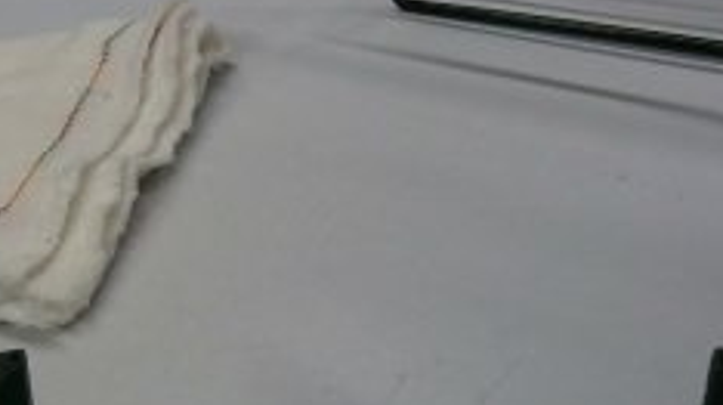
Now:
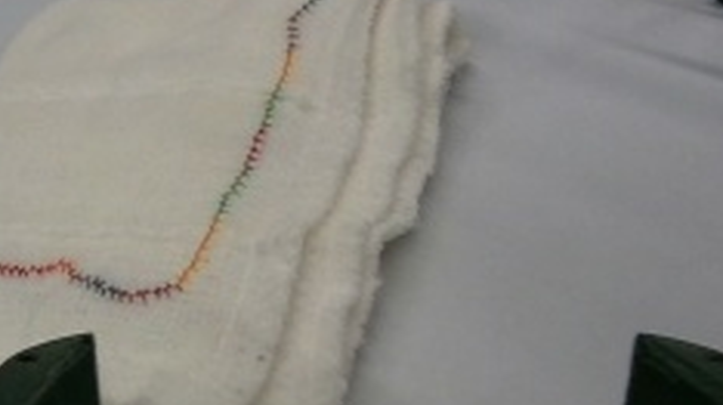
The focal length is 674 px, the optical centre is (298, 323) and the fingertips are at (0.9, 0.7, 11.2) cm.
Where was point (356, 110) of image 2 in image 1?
[136, 93]
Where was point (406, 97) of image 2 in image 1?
[167, 80]
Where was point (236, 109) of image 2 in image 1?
[60, 101]
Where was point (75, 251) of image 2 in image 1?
out of view
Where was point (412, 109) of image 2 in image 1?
[171, 88]
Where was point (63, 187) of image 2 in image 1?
out of view
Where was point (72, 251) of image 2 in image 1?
out of view
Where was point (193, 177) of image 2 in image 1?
[24, 145]
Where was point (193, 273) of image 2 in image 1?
[15, 200]
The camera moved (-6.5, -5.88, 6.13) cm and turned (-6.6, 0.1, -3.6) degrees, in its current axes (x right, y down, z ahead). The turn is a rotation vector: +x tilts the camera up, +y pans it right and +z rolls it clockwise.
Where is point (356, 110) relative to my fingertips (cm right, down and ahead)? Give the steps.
Match in image 1: (136, 93)
Lens distortion: small
Without the rotation = (136, 93) rotated by (6.6, -0.1, 3.6) degrees = (145, -8)
Disparity in x = 145 - 356 = -211 px
Pixels from centre = 145 - 298 = -153 px
Depth = (focal length × move right - pixels from centre × move ahead) / disparity = (674 × (-6.5) - (-153) × 6.13) / (-211) = (-4381 - (-937.89)) / (-211) = -3443.11 / (-211) = 16.3 cm
Right of the camera = (x - centre x) × depth / focal length = (356 - 298) × 16.3 / 674 = 1.4 cm
Down from the camera = (y - centre y) × depth / focal length = (110 - 323) × 16.3 / 674 = -5.2 cm
Offset = (right, down, depth) - fingertips = (1.4, -5.2, 16.3) - (0.9, 0.7, 11.2) = (0.5, -5.9, 5.1) cm
Between the fingers? no
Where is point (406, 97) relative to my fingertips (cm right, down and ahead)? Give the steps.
Match in image 1: (167, 80)
Lens distortion: small
Without the rotation = (167, 80) rotated by (6.6, -0.1, 3.6) degrees = (178, -20)
Disparity in x = 178 - 406 = -228 px
Pixels from centre = 178 - 298 = -120 px
Depth = (focal length × move right - pixels from centre × move ahead) / disparity = (674 × (-6.5) - (-120) × 6.13) / (-228) = (-4381 - (-735.6)) / (-228) = -3645.4 / (-228) = 16.0 cm
Right of the camera = (x - centre x) × depth / focal length = (406 - 298) × 16.0 / 674 = 2.6 cm
Down from the camera = (y - centre y) × depth / focal length = (97 - 323) × 16.0 / 674 = -5.4 cm
Offset = (right, down, depth) - fingertips = (2.6, -5.4, 16.0) - (0.9, 0.7, 11.2) = (1.7, -6.1, 4.8) cm
Between the fingers? no
